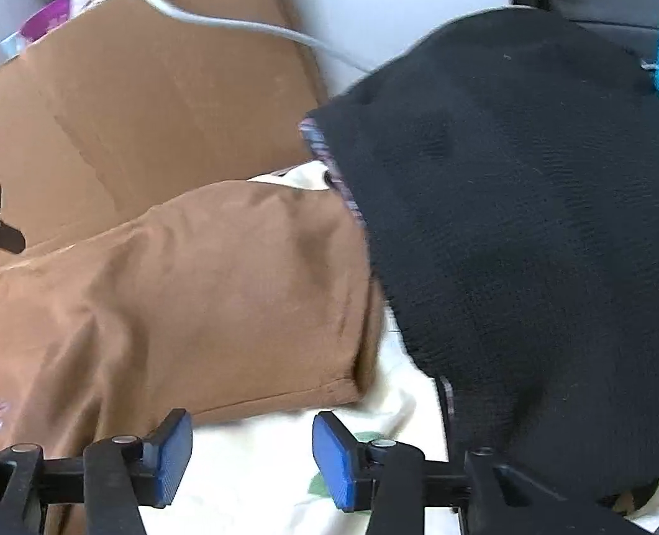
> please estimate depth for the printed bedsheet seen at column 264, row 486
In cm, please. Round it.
20 centimeters
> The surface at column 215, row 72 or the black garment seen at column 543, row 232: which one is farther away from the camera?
the surface at column 215, row 72
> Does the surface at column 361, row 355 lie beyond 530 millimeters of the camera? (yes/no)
no
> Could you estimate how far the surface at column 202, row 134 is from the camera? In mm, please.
399 millimeters
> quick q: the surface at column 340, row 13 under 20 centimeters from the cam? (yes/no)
no
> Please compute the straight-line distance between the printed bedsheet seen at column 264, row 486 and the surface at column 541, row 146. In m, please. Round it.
0.20 meters
